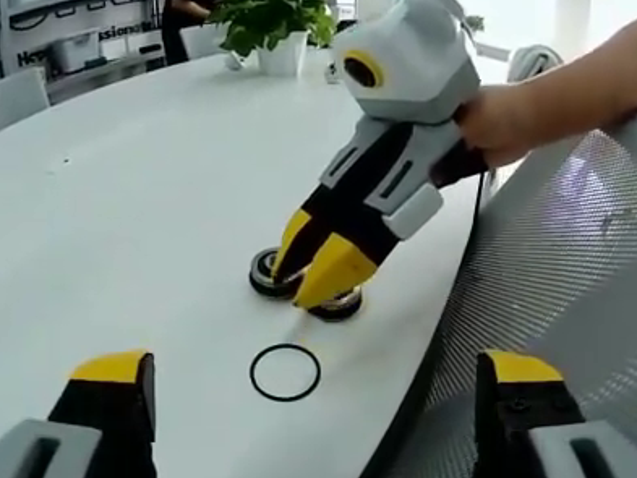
Prompt: Give me the depth of the spot at pixel (x=245, y=157). No need to be exact. Spell it out.
Response: Four hundred fifty-seven millimetres

Prompt: Am I right that the spot at pixel (x=216, y=211) is closer to the camera than the spot at pixel (x=96, y=367), or not? Yes or no?
Response: No

Prompt: Distance to the spot at pixel (x=493, y=10) exceeds distance to the spot at pixel (x=300, y=337) by how much? No need to be exact. Spell it out.
Response: Three thousand six hundred forty-five millimetres

Prompt: hey which is further back, the spot at pixel (x=102, y=232) or the spot at pixel (x=158, y=20)
Response: The spot at pixel (x=158, y=20)

Prompt: How long would a straight line from the spot at pixel (x=102, y=232) to the spot at pixel (x=216, y=211) be? No need to be exact. Spell it out.
Response: One hundred thirty-two millimetres

